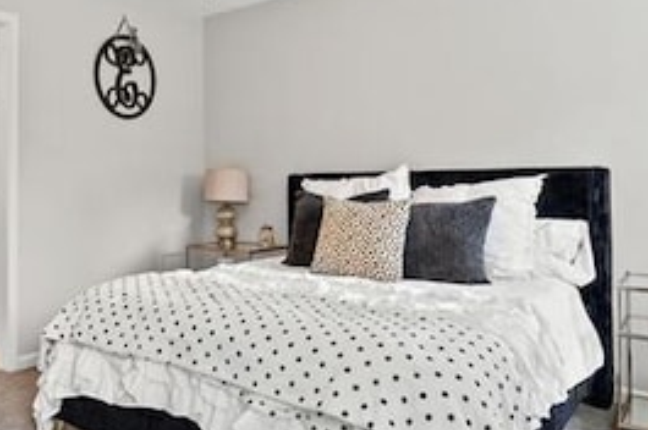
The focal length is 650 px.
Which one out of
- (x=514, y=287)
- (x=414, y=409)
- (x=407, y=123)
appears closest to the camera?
(x=414, y=409)

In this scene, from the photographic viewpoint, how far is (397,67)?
4.23m

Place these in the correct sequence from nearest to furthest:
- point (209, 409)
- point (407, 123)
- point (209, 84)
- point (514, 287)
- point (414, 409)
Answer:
point (414, 409) → point (209, 409) → point (514, 287) → point (407, 123) → point (209, 84)

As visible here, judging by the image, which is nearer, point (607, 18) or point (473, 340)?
point (473, 340)

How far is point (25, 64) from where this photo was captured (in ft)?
11.6

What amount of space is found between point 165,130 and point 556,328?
2.87 meters

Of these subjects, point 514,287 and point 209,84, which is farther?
point 209,84

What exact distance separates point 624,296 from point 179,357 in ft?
7.48

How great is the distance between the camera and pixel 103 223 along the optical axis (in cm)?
414

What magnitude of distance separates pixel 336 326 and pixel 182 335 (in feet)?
1.76

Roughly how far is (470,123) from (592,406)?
1.55m

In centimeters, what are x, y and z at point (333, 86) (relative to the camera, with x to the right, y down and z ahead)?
(3, -85, 445)

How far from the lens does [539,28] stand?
382 cm

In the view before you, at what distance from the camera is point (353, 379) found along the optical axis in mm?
1922

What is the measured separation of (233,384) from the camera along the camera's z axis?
2.12 metres

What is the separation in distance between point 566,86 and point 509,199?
741 mm

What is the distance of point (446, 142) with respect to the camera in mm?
4102

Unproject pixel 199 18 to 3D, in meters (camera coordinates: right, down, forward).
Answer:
(-0.96, -1.52, 4.90)

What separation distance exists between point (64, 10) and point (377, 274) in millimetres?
2454

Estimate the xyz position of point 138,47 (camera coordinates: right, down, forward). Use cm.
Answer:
(-128, -117, 432)

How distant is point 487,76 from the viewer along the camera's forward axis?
13.0 ft

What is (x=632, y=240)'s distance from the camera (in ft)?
12.1

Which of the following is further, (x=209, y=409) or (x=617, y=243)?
(x=617, y=243)
